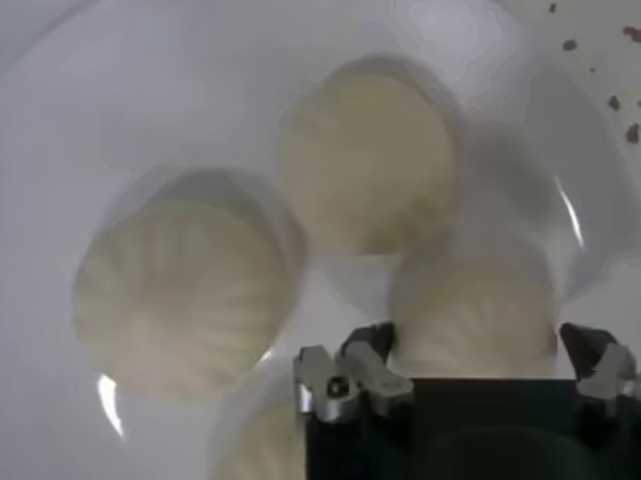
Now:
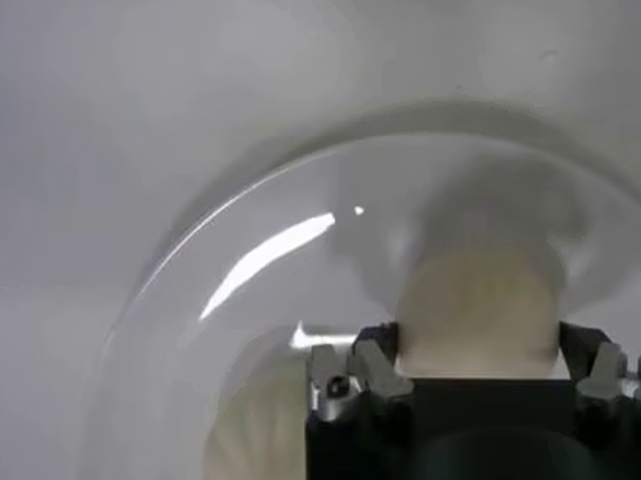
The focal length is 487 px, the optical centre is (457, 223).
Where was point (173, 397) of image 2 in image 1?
[34, 250]
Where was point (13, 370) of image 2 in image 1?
out of view
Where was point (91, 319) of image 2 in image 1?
out of view
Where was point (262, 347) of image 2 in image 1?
[142, 193]
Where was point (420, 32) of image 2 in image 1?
out of view
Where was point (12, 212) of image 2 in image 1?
out of view
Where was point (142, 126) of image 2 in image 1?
out of view
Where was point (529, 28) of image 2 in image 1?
out of view
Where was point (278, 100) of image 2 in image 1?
out of view
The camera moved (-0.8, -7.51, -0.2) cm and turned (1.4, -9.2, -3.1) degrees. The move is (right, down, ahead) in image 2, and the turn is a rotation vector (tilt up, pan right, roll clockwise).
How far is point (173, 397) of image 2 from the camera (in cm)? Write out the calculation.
Match in image 1: (34, 250)
Lens distortion: small
With the camera's turn undone = (34, 250) rotated by (-1.4, 9.2, 3.1) degrees = (154, 240)
Shift in y = 240 - 397 = -157 px
Pixels from centre = 240 - 223 = 17 px
Depth = (focal length * move down - pixels from centre * move ahead) / shift = (487 * (-7.51) - 17 * (-0.2)) / (-157) = (-3657.37 - (-3.4)) / (-157) = -3653.97 / (-157) = 23.3 cm
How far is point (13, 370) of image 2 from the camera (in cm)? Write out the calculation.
Match in image 1: out of view, so can't triangulate
Estimated depth ≈ 24.1 cm
